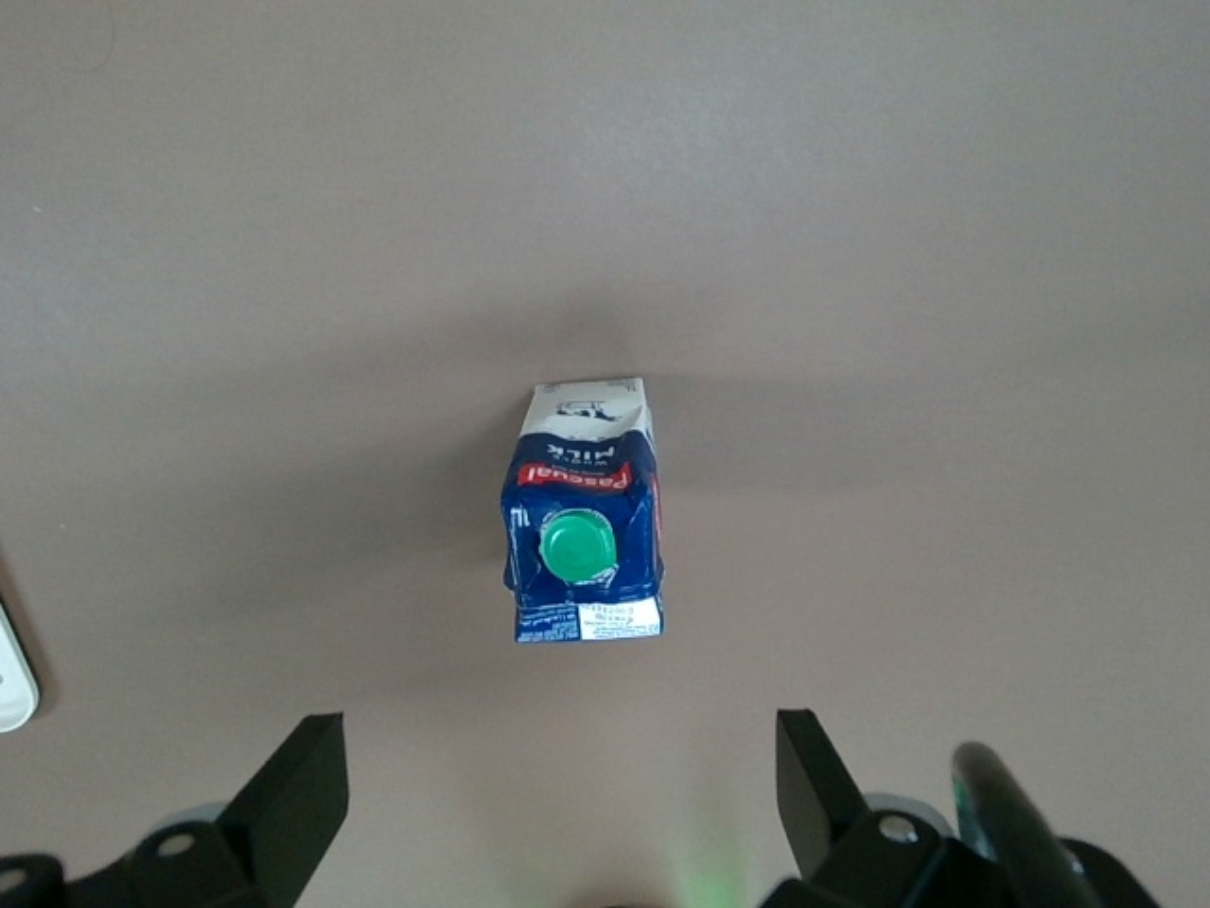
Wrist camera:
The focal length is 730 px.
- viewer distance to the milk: 12.6 inches
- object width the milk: 2.8 inches
